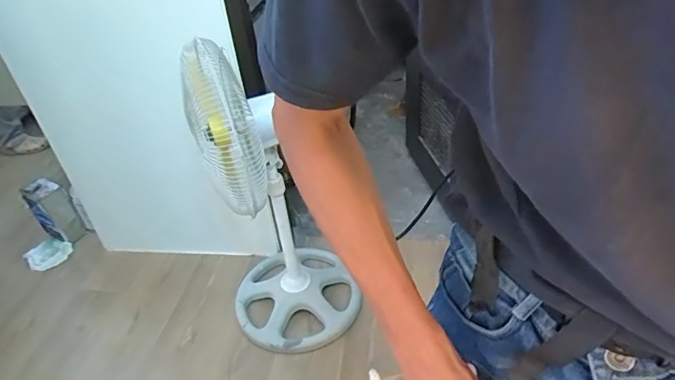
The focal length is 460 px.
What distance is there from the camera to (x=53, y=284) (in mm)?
1578

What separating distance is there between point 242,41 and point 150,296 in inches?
35.15

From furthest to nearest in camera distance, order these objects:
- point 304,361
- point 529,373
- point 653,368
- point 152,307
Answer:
point 152,307 → point 304,361 → point 529,373 → point 653,368

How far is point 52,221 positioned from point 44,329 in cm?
37.1

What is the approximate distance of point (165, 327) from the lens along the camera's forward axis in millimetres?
1441

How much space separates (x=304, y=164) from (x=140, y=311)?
1299 mm

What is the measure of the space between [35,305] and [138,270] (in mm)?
326

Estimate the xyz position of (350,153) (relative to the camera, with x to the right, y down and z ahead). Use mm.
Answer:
(12, -32, 405)

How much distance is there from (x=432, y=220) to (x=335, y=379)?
0.774 meters

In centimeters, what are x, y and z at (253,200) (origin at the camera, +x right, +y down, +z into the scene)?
(-19.3, 2.4, 104.9)

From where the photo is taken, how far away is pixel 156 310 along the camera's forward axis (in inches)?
58.50

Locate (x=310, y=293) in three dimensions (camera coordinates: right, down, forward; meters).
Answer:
(-0.087, 0.335, 1.491)

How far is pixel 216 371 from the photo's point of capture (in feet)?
4.398

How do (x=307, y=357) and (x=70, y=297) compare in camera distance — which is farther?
(x=70, y=297)

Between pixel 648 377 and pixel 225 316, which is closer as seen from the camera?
pixel 648 377

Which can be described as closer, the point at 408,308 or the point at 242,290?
the point at 408,308

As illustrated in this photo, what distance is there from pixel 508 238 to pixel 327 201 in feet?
0.486

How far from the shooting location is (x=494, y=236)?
0.361 m

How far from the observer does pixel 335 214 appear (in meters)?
0.393

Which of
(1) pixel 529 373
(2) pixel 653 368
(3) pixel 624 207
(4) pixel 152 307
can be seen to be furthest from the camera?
(4) pixel 152 307

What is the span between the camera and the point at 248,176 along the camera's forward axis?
3.333ft

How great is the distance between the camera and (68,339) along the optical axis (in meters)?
1.411

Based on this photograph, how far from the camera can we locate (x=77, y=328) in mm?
1437
